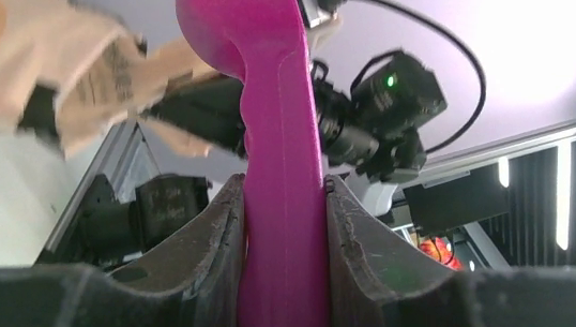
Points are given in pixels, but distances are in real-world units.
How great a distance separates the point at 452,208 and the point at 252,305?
100.7cm

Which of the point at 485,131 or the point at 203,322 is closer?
the point at 203,322

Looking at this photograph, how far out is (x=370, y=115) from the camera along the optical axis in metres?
0.385

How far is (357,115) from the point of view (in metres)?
0.395

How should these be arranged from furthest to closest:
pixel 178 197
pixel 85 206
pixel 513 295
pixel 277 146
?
pixel 85 206 > pixel 178 197 > pixel 277 146 > pixel 513 295

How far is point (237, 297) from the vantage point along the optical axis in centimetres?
10.4

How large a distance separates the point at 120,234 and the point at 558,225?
152.09 inches

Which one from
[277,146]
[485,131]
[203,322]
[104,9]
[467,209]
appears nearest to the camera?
[203,322]

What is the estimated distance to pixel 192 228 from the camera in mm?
99

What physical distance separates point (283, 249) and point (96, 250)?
47.4cm

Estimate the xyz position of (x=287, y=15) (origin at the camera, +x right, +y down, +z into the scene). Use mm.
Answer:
(0, -49, 150)

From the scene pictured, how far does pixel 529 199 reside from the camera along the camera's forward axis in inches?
157.02

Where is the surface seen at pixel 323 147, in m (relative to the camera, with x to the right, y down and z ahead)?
(0.032, -0.015, 0.408)

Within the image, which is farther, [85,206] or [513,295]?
[85,206]

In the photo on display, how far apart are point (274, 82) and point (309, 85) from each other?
11mm

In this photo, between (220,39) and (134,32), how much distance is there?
65.2 centimetres

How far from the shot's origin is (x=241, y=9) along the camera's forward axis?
0.502 feet

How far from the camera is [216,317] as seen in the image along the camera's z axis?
76mm

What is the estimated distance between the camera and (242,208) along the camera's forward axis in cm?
11.6

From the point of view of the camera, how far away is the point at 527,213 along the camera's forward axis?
4.134 metres

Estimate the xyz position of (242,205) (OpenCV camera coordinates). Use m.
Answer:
(-0.011, 0.010, 0.117)

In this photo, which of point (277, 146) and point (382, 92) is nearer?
point (277, 146)

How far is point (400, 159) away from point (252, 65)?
0.321 meters
